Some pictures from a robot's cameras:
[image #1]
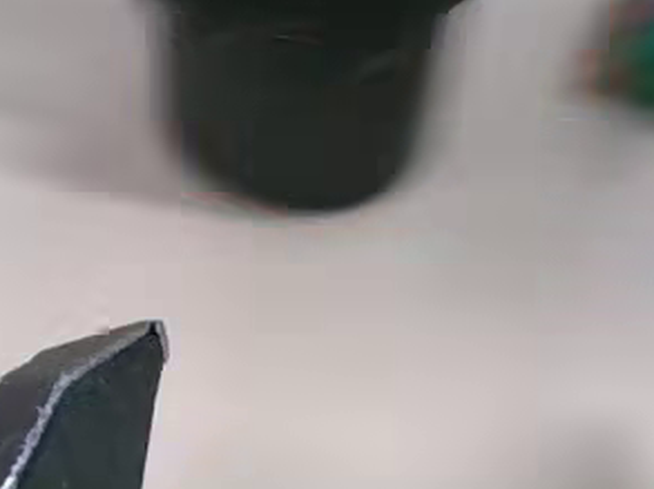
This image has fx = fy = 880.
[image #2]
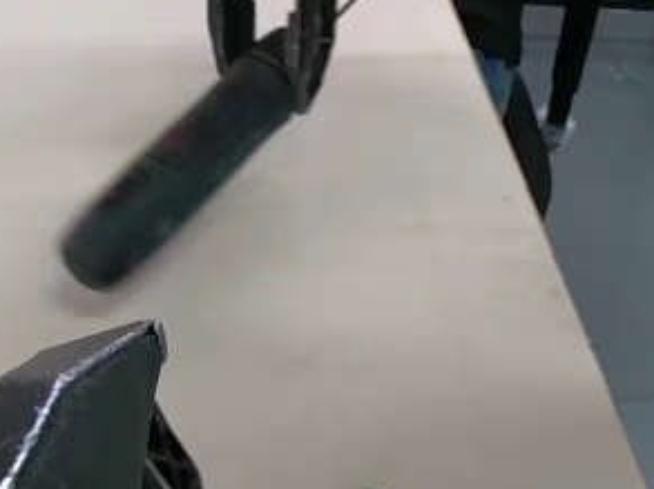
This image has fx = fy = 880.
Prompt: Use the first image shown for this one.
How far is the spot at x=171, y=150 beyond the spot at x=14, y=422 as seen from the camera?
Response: Around 92 millimetres

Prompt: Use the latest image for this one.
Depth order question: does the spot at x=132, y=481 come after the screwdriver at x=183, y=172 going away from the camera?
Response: No

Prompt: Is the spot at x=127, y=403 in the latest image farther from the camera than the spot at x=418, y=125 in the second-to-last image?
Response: No

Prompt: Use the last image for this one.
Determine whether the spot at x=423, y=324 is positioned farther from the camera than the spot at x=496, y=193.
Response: No

